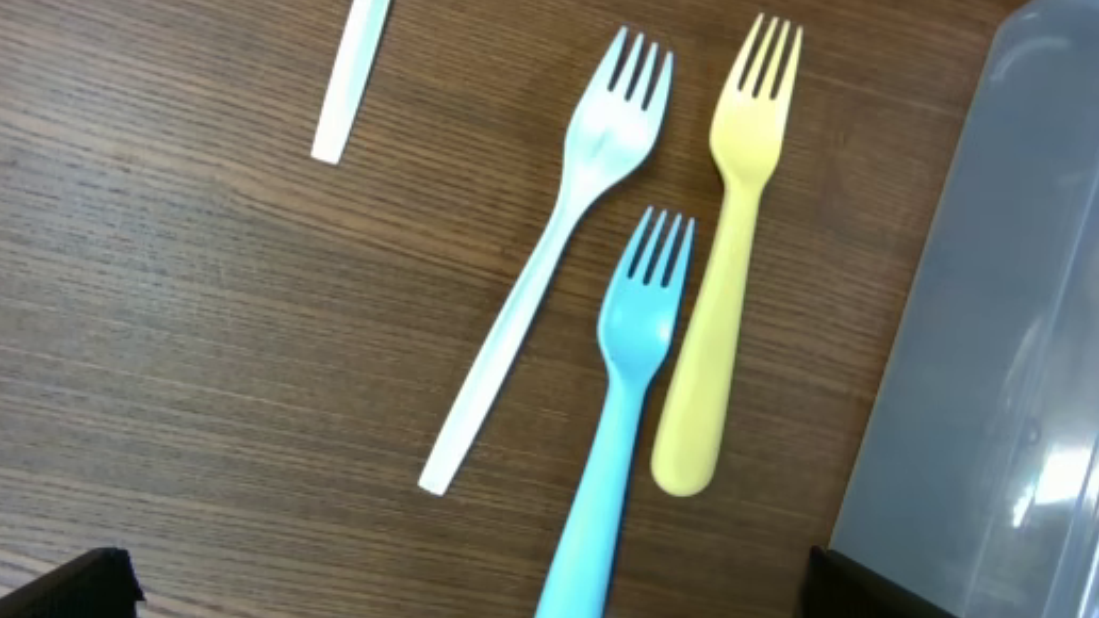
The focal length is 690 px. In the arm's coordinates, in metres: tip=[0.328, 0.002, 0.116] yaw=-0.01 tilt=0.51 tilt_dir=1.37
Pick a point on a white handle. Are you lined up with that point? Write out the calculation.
White handle: pixel (503, 339)
Where the gripper would land: (423, 458)
Gap right in the image ≈ 0.026 m
Gap up in the image ≈ 0.038 m
Image right, in the arm's axes = (cos(yaw), sin(yaw)) = (cos(-0.01), sin(-0.01)) = (1.000, -0.010)
Image up, in the arm's axes = (-sin(yaw), cos(yaw)) = (0.010, 1.000)
Move = gap right × image right + gap up × image up = 0.026 × (1.000, -0.010) + 0.038 × (0.010, 1.000) = (0.026, 0.038) m
Goal = tip + move = (0.328, 0.002) + (0.026, 0.038) = (0.354, 0.040) m
Length of the move = √(0.026² + 0.038²) = 0.046 m
Lined up (within 0.02 m)? 0.046 ≥ 0.02, so no
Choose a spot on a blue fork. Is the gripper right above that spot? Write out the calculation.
Blue fork: pixel (642, 303)
Where the gripper would land: (423, 458)
Gap right in the image ≈ 0.070 m
Gap up in the image ≈ 0.051 m
Image right, in the arm's axes = (cos(yaw), sin(yaw)) = (cos(-0.01), sin(-0.01)) = (1.000, -0.010)
Image up, in the arm's axes = (-sin(yaw), cos(yaw)) = (0.010, 1.000)
Move = gap right × image right + gap up × image up = 0.070 × (1.000, -0.010) + 0.051 × (0.010, 1.000) = (0.071, 0.050) m
Goal = tip + move = (0.328, 0.002) + (0.071, 0.050) = (0.399, 0.052) m
Length of the move = √(0.071² + 0.050²) = 0.087 m
Lined up (within 0.02 m)? 0.087 ≥ 0.02, so no
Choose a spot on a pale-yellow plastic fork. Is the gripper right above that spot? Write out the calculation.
Pale-yellow plastic fork: pixel (755, 101)
Where the gripper would land: (423, 458)
Gap right in the image ≈ 0.110 m
Gap up in the image ≈ 0.121 m
Image right, in the arm's axes = (cos(yaw), sin(yaw)) = (cos(-0.01), sin(-0.01)) = (1.000, -0.010)
Image up, in the arm's axes = (-sin(yaw), cos(yaw)) = (0.010, 1.000)
Move = gap right × image right + gap up × image up = 0.110 × (1.000, -0.010) + 0.121 × (0.010, 1.000) = (0.111, 0.120) m
Goal = tip + move = (0.328, 0.002) + (0.111, 0.120) = (0.439, 0.122) m
Length of the move = √(0.111² + 0.120²) = 0.163 m
Lined up (within 0.02 m)? 0.163 ≥ 0.02, so no
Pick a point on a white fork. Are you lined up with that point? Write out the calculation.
White fork: pixel (618, 116)
Where the gripper would land: (423, 458)
Gap right in the image ≈ 0.059 m
Gap up in the image ≈ 0.110 m
Image right, in the arm's axes = (cos(yaw), sin(yaw)) = (cos(-0.01), sin(-0.01)) = (1.000, -0.010)
Image up, in the arm's axes = (-sin(yaw), cos(yaw)) = (0.010, 1.000)
Move = gap right × image right + gap up × image up = 0.059 × (1.000, -0.010) + 0.110 × (0.010, 1.000) = (0.060, 0.109) m
Goal = tip + move = (0.328, 0.002) + (0.060, 0.109) = (0.388, 0.111) m
Length of the move = √(0.060² + 0.109²) = 0.124 m
Lined up (within 0.02 m)? 0.124 ≥ 0.02, so no
